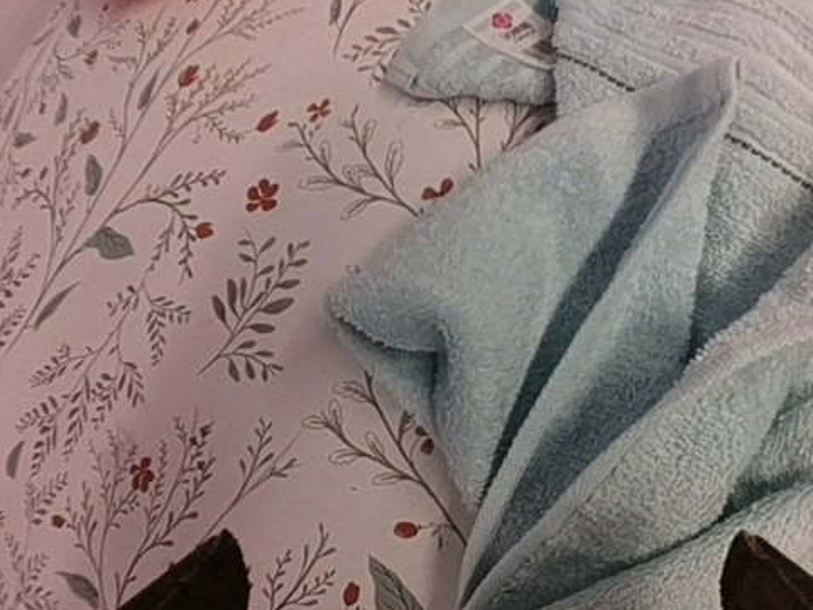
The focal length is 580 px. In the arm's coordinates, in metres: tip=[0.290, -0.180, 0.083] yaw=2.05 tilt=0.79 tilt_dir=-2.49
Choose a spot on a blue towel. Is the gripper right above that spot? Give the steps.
Blue towel: at (670, 333)
Going straight down, the gripper lands at: (516, 546)
Error right in the image ≈ 0.043 m
Error up in the image ≈ 0.057 m
Image right, in the arm's axes = (cos(yaw), sin(yaw)) = (cos(2.05), sin(2.05)) = (-0.461, 0.887)
Image up, in the arm's axes = (-sin(yaw), cos(yaw)) = (-0.887, -0.461)
Move = error right * image right + error up * image up = 0.043 * (-0.461, 0.887) + 0.057 * (-0.887, -0.461) = (-0.070, 0.012) m
Target = tip + move = (0.290, -0.180) + (-0.070, 0.012) = (0.220, -0.168) m
Length of the move = sqrt((-0.070)^2 + 0.012^2) = 0.071 m
Lined up (within 0.02 m)? 0.071 >= 0.02, so no
